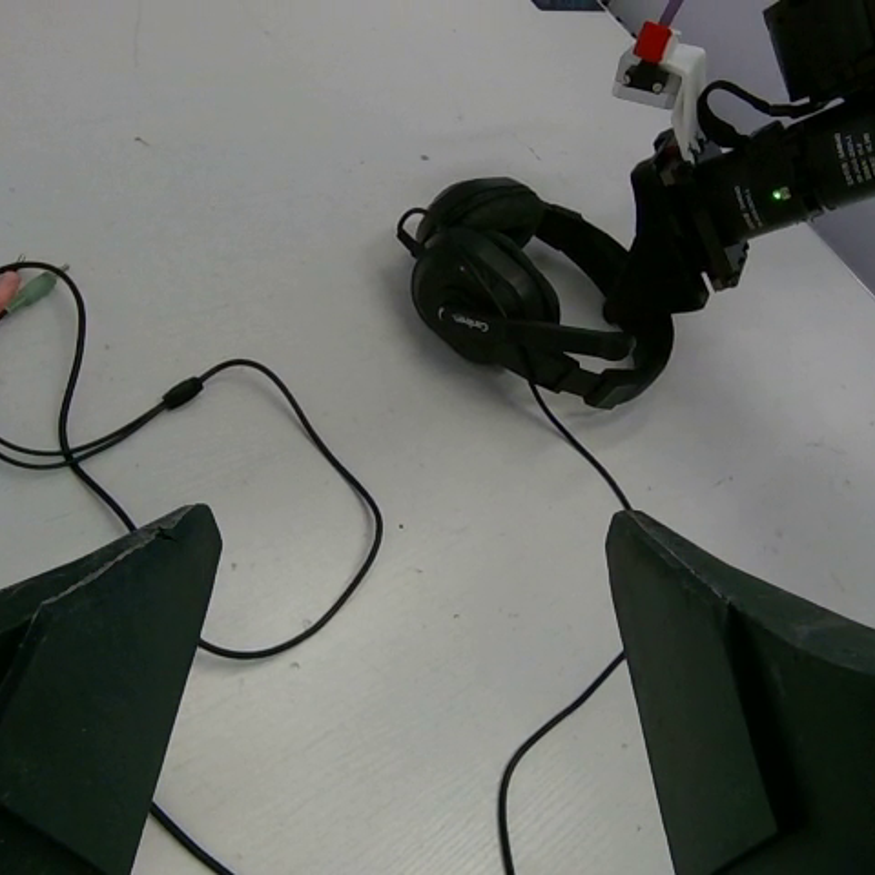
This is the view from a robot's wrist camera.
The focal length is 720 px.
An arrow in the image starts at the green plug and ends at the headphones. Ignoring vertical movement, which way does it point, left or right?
right
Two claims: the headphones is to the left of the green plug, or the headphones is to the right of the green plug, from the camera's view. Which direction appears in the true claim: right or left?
right
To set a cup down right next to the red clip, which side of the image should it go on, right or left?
right
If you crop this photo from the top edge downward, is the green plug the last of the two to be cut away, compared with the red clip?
yes
